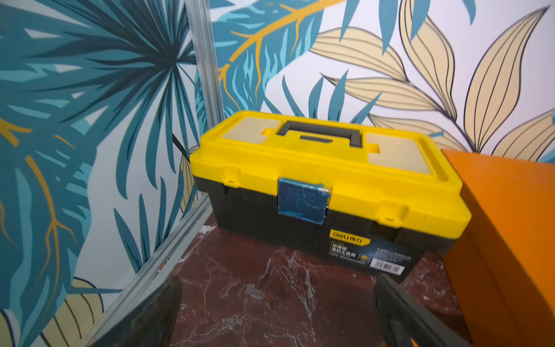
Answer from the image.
gripper axis vs the yellow-and-black toolbox located at (x=347, y=193): inside 0.048 m?
No
How far away does the yellow-and-black toolbox located at (x=347, y=193) sit from the point where this was shot? Tell me briefly.
Around 0.229 m.
Forward distance along the approach axis, fingertips to the white barcode sticker located at (x=384, y=265)? Tell me briefly.
Around 0.133 m to go.
My fingers vs the white barcode sticker located at (x=384, y=265): how far apart, left to right? Reply in plain English.
Roughly 0.157 m to the right for the white barcode sticker located at (x=384, y=265).
